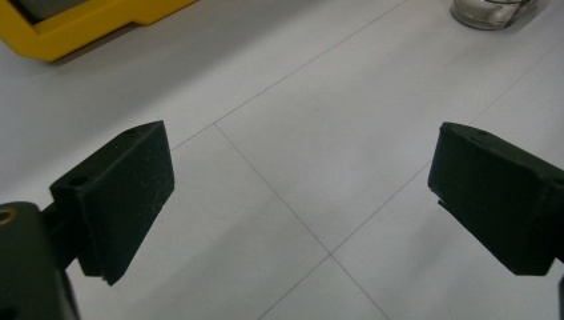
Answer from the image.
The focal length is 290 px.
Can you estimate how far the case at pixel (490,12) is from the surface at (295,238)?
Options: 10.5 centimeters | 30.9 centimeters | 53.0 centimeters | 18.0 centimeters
18.0 centimeters
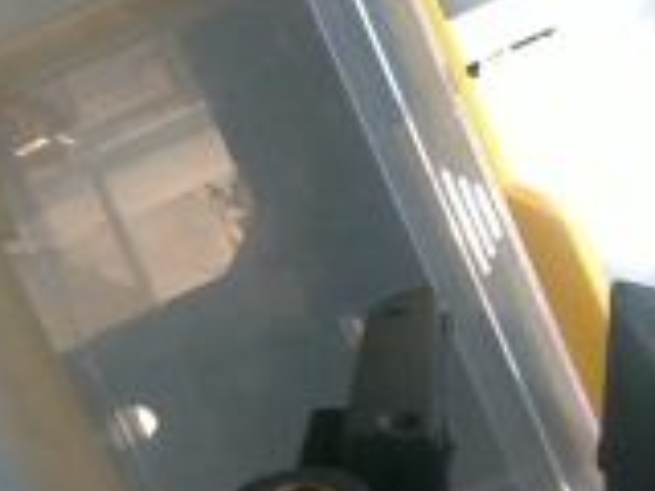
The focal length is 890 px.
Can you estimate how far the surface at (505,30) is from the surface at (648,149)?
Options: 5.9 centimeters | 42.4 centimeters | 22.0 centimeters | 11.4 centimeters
42.4 centimeters
